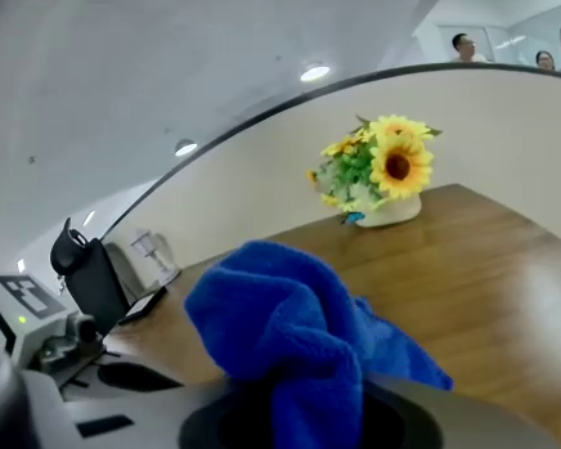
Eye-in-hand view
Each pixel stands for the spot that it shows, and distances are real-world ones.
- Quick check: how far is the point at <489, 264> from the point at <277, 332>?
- Estimated: 22.7 cm.
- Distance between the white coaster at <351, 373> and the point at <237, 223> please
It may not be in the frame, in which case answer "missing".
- missing
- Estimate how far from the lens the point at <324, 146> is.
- Close to 40.9 cm.
